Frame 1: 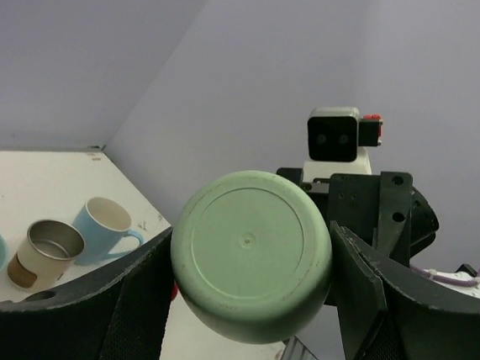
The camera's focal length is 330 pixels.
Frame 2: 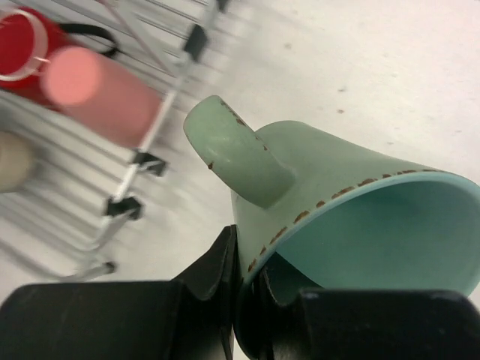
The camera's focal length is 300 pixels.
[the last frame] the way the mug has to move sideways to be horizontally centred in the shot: right.
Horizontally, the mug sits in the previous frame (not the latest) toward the left.
